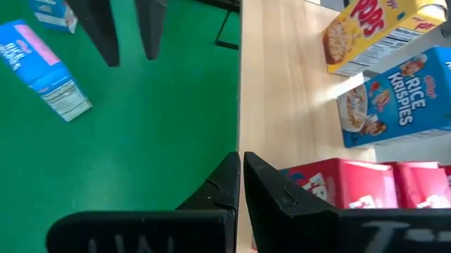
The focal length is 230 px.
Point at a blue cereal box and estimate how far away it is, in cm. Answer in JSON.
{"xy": [38, 67], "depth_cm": 22.9}
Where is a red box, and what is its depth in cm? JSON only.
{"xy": [423, 192], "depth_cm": 14.5}
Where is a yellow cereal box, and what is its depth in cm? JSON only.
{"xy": [378, 24], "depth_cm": 25.3}
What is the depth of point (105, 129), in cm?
34.8
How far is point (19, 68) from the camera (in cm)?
22.4
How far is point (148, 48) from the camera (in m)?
0.146
